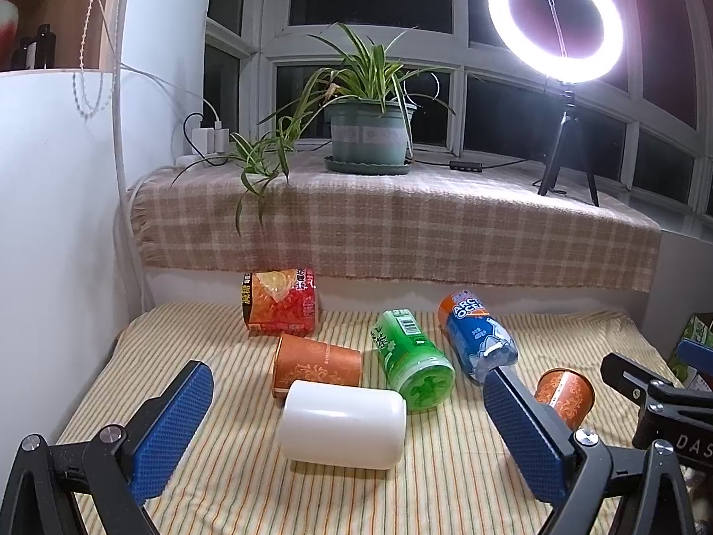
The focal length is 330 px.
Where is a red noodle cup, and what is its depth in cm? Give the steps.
Position in the image: (280, 308)
Endpoints: (242, 302), (318, 302)
Apparent size = 318 − 242 = 76 px
Physical size ≈ 9.8 cm
Depth = focal length × physical size ÷ apparent size = 330 × 9.8 ÷ 76 = 42.6 cm
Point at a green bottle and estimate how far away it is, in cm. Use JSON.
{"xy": [409, 359], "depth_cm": 31.1}
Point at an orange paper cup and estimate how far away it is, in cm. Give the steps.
Position in the image: (316, 367)
Endpoints: (273, 366), (362, 371)
Apparent size = √((362 − 273)² + (371 − 366)²) = 89 px
Physical size ≈ 8.8 cm
Depth = focal length × physical size ÷ apparent size = 330 × 8.8 ÷ 89 = 32.6 cm
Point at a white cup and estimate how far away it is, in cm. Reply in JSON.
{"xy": [342, 425], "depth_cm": 23.3}
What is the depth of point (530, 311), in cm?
48.3
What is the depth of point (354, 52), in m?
0.941
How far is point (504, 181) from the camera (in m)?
0.540
